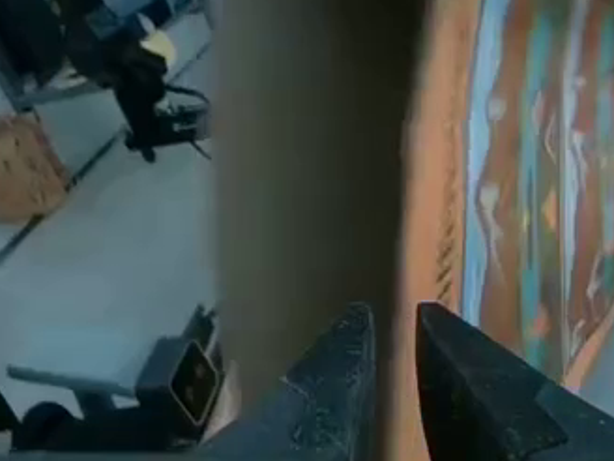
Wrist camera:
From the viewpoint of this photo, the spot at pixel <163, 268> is 2.092 meters away.
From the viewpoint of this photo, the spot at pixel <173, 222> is 2.344 meters away.
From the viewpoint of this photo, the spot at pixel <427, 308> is 0.102 meters away.
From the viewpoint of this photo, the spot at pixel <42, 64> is 3.327 meters away.
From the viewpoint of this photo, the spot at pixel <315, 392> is 0.071 meters away.
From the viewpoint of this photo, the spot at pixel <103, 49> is 0.713 meters away.
